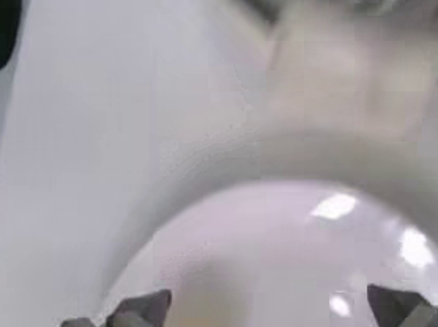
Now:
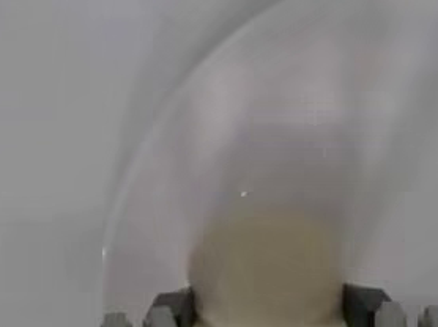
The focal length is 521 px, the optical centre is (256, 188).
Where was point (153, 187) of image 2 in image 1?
[126, 297]
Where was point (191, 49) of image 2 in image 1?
[154, 215]
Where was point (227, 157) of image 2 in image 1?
[170, 281]
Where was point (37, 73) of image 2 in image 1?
[62, 222]
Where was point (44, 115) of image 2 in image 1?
[65, 247]
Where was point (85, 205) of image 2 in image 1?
[85, 302]
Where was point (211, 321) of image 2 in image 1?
out of view
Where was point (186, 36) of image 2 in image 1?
[151, 207]
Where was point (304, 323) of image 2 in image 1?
out of view
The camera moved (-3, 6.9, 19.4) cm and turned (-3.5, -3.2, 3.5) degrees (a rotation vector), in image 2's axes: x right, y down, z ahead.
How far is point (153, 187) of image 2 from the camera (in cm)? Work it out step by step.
Match in image 1: (126, 297)
Lens distortion: small
With the camera's turn undone = (126, 297) rotated by (3.5, 3.2, -3.5) degrees = (164, 270)
Disparity in y = 270 - 187 = 83 px
Pixels from centre = 270 - 188 = 82 px
Depth = (focal length * move down - pixels from centre * move ahead) / disparity = (521 * 6.9 - 82 * 19.4) / 83 = (3594.9 - 1590.8) / 83 = 2004.1 / 83 = 24.1 cm
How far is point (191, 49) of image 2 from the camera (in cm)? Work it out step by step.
Match in image 1: (154, 215)
Lens distortion: small
With the camera's turn undone = (154, 215) rotated by (3.5, 3.2, -3.5) degrees = (185, 188)
Disparity in y = 188 - 49 = 139 px
Pixels from centre = 188 - 188 = 0 px
Depth = (focal length * move down - pixels from centre * move ahead) / disparity = (521 * 6.9 - 0 * 19.4) / 139 = (3594.9 - 0) / 139 = 3594.9 / 139 = 25.9 cm
